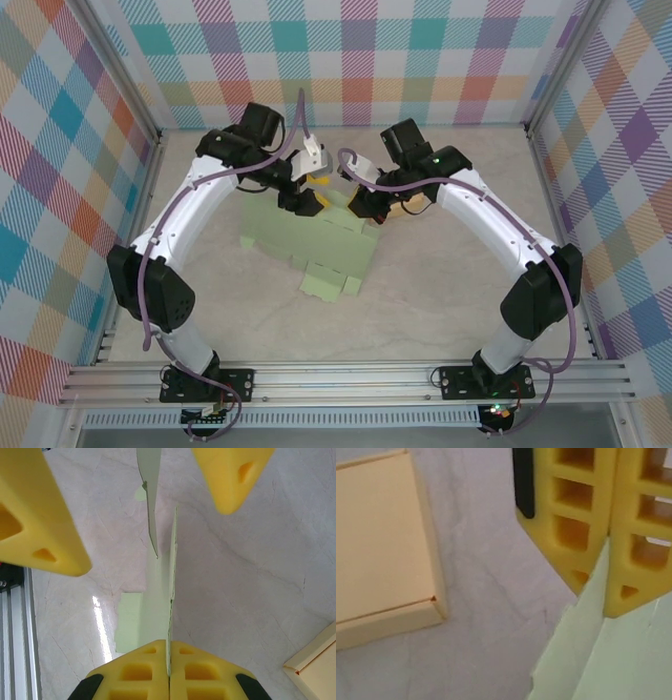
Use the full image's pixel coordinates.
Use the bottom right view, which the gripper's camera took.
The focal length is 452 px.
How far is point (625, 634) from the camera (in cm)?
15.8
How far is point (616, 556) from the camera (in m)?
0.12
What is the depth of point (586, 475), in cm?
10.5
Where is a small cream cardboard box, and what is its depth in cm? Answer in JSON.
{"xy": [368, 550], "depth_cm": 35.2}
